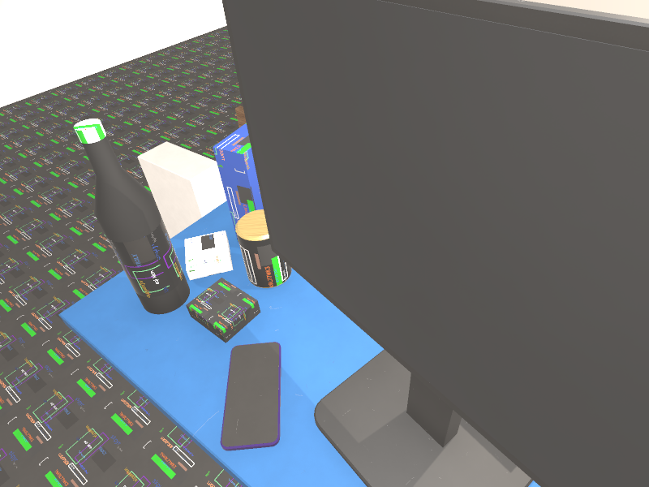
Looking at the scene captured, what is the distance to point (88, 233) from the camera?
236.3 cm

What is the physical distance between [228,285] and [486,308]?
0.453 m

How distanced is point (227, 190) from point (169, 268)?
16.1cm

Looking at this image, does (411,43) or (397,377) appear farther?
(397,377)

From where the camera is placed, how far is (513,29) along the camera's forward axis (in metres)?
0.200

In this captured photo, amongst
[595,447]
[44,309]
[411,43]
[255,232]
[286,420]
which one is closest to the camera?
[411,43]

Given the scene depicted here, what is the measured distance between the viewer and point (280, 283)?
0.698 meters

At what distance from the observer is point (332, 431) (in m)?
0.506

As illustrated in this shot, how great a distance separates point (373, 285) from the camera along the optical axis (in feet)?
1.363

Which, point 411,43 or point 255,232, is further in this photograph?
point 255,232

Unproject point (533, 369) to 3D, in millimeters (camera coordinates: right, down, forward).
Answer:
(143, 87, 295)

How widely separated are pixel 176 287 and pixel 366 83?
48.3 centimetres

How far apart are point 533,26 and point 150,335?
62.0 cm

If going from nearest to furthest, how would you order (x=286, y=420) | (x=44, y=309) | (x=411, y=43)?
(x=411, y=43) < (x=286, y=420) < (x=44, y=309)

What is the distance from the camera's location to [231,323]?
0.616 metres

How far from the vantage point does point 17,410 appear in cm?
158.3

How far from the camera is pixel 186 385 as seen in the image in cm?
57.7

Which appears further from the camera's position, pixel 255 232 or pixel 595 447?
pixel 255 232

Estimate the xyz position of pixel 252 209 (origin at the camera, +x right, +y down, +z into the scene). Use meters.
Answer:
(-0.118, -0.056, 0.710)

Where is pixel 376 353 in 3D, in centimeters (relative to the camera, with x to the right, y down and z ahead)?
(7.2, 15.2, 59.4)

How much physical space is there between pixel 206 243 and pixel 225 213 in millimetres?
124

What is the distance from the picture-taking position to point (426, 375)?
41.6 cm

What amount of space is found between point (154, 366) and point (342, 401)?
0.271m
